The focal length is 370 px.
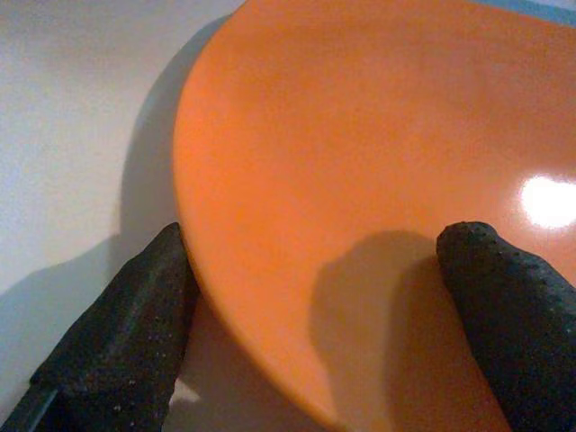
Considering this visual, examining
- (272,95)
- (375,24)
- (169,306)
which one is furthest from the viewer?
(375,24)

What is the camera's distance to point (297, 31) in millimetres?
139

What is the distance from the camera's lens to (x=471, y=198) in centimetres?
11.8

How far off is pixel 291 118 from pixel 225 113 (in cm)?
2.3

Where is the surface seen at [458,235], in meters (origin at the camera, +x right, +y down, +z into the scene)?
(0.043, 0.004, 0.091)

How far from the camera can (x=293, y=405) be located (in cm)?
6.8

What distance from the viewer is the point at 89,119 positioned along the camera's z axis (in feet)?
0.446

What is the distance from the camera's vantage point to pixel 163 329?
6.9cm

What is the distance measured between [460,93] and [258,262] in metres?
0.115

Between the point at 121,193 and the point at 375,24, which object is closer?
the point at 121,193

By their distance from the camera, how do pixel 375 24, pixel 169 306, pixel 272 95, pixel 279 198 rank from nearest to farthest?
pixel 169 306 → pixel 279 198 → pixel 272 95 → pixel 375 24

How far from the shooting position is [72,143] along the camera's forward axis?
0.127m

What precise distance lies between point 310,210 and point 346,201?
0.012 metres

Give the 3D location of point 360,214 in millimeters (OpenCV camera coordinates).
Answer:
(21, -2, 106)

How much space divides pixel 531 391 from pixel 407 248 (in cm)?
4.6

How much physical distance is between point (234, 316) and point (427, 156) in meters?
0.089

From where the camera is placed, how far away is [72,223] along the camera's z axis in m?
0.108

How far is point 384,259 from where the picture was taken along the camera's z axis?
9.9 cm

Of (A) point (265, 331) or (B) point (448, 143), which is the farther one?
(B) point (448, 143)

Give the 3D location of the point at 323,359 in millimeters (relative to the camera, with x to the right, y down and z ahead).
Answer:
(7, 29, 75)

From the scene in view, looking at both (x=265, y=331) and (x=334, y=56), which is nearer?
(x=265, y=331)

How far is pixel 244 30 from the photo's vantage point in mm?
133

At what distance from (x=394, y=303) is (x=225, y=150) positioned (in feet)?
0.201
